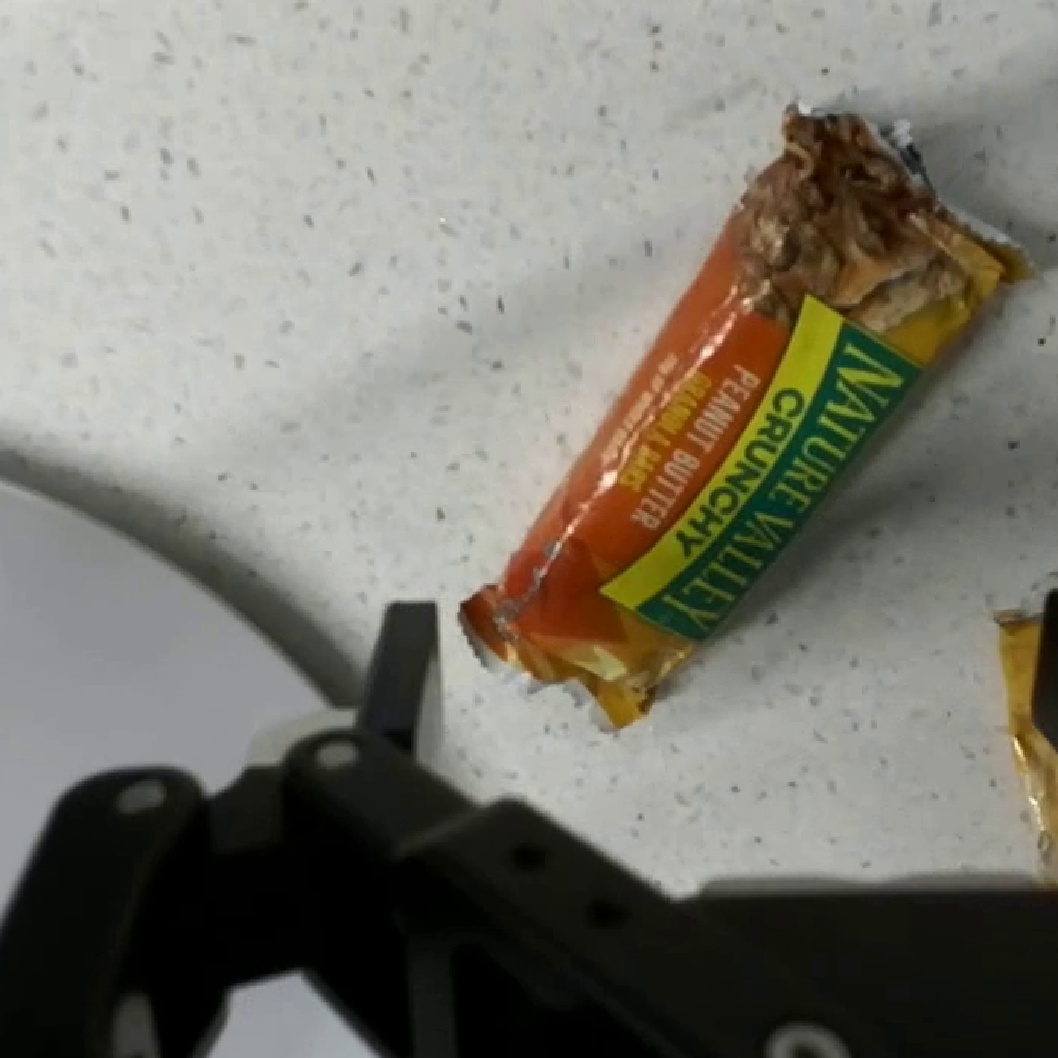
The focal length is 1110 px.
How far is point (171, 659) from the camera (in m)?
0.241
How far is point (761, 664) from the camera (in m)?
0.244
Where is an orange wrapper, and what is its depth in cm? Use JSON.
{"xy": [848, 277], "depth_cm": 18.5}
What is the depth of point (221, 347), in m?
0.223
